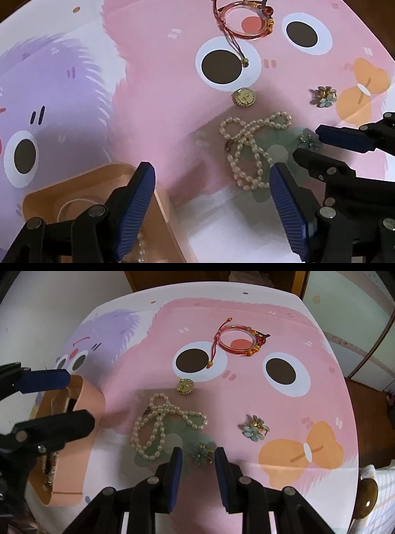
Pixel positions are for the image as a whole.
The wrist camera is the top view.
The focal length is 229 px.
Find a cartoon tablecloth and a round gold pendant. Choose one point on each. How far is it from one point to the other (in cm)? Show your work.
Cartoon tablecloth: pixel (155, 87), depth ≈ 22.5 cm
Round gold pendant: pixel (243, 96), depth ≈ 21.7 cm
Gap in the image plane ≈ 8.7 cm
Depth gap = 22.5 − 21.7 = 0.8 cm
Distance = √(gap in the image plane² + depth gap²) = √(8.7² + 0.8²) = 8.7 cm
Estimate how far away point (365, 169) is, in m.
0.192
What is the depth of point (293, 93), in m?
0.223
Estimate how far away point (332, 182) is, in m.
0.126
